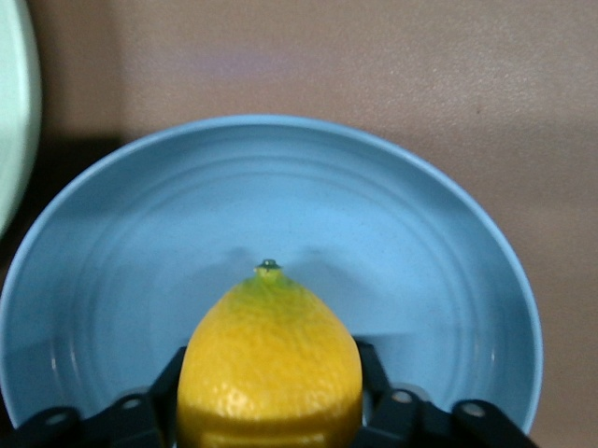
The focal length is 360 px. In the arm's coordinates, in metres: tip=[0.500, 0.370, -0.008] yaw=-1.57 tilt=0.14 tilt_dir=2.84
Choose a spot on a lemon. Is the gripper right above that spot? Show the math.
Lemon: pixel (268, 368)
Spot straight below the gripper: (277, 356)
Offset right in the picture ~ 0.005 m (measured parallel to the ground, though from here the point appears left of the landing spot)
Offset up in the picture ~ 0.036 m (measured parallel to the ground, though from here the point appears below the landing spot)
Picture right, in the arm's axes = (cos(yaw), sin(yaw)) = (cos(-1.57), sin(-1.57)) = (0.001, -1.000)
Picture up, in the arm's axes = (-sin(yaw), cos(yaw)) = (1.000, 0.001)
Move = offset right * picture right + offset up * picture up = 0.005 * (0.001, -1.000) + 0.036 * (1.000, 0.001) = (0.036, -0.005) m
Goal = tip + move = (0.500, 0.370) + (0.036, -0.005) = (0.536, 0.365) m
Distance to move = sqrt(0.036**2 + (-0.005)**2) = 0.036 m
Lined up (within 0.02 m)? 0.036 >= 0.02, so no
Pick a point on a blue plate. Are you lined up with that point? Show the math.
Blue plate: pixel (420, 252)
Spot straight below the gripper: (277, 356)
Offset right in the picture ~ 0.056 m
Offset up in the picture ~ 0.055 m
Picture right, in the arm's axes = (cos(yaw), sin(yaw)) = (cos(-1.57), sin(-1.57)) = (0.001, -1.000)
Picture up, in the arm's axes = (-sin(yaw), cos(yaw)) = (1.000, 0.001)
Move = offset right * picture right + offset up * picture up = 0.056 * (0.001, -1.000) + 0.055 * (1.000, 0.001) = (0.055, -0.056) m
Goal = tip + move = (0.500, 0.370) + (0.055, -0.056) = (0.555, 0.314) m
Distance to move = sqrt(0.055**2 + (-0.056)**2) = 0.078 m
Lined up (within 0.02 m)? 0.078 >= 0.02, so no
